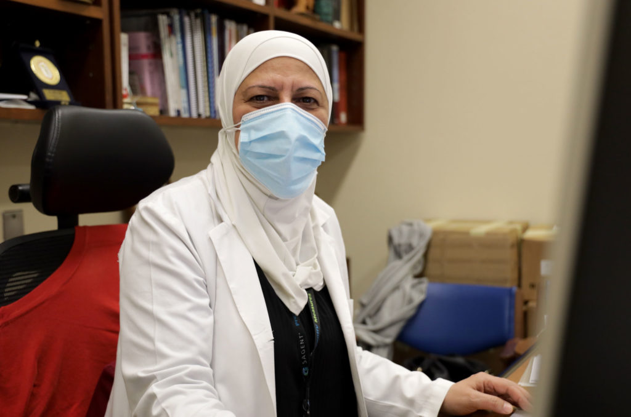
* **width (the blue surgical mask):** 0.15 meters
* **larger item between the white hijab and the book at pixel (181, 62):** The white hijab
